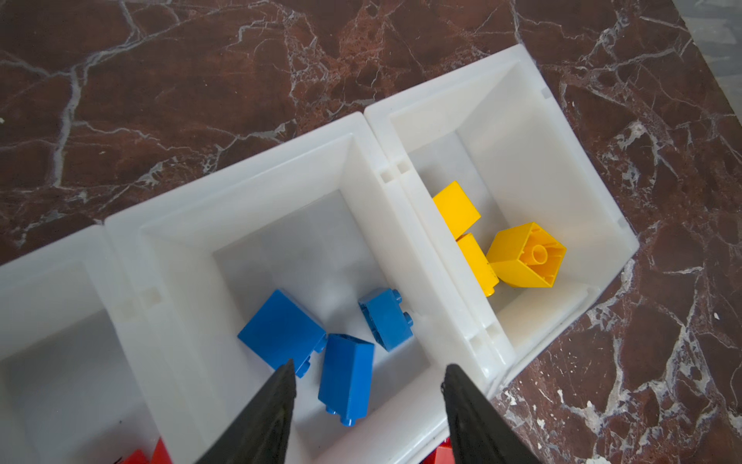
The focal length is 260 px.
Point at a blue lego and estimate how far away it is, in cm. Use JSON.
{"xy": [282, 334], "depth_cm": 15.0}
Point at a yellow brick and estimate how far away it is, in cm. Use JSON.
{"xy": [460, 213], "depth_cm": 18.8}
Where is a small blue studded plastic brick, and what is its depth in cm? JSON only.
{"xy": [390, 323], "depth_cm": 16.4}
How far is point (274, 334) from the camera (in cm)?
14.9
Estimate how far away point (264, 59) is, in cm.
21.4
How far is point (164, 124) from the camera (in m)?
0.19
